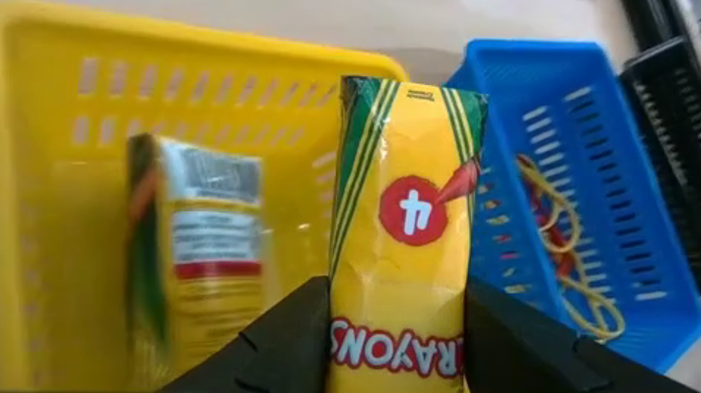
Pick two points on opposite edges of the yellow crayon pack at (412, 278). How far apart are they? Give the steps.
True size ≈ 2.8 cm
Edges: (331, 272), (465, 282)
Apparent size = √((465 - 331)² + (282 - 272)²) = 134 px
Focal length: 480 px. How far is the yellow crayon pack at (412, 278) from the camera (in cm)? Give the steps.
Distance from the camera = focal length × true size / apparent size = 480 × 2.8 / 134 = 10.0 cm
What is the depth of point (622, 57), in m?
0.39
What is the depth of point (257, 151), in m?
0.17
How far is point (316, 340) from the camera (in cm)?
8.0
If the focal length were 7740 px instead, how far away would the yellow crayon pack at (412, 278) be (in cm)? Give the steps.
Distance from the camera = focal length × true size / apparent size = 7740 × 2.8 / 134 = 161.7 cm
